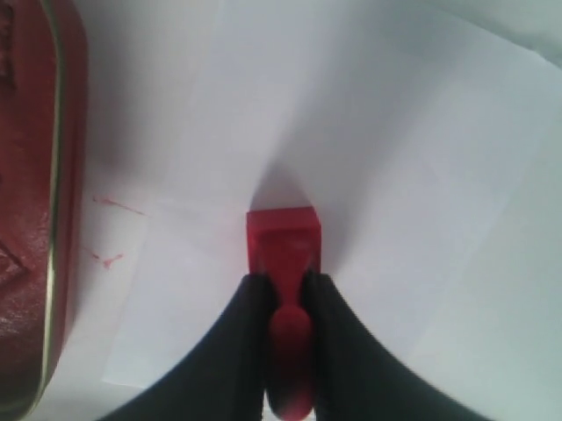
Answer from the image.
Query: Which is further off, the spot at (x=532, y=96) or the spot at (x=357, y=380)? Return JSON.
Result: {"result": "spot at (x=532, y=96)"}
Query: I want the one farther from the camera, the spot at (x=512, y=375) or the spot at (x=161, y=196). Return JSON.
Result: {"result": "spot at (x=512, y=375)"}
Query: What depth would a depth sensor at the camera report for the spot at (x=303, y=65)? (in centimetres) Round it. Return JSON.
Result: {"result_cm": 12}
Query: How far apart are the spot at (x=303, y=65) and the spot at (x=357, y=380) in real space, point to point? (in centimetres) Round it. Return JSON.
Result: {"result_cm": 8}
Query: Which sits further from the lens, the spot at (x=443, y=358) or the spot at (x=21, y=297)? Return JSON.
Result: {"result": "spot at (x=443, y=358)"}
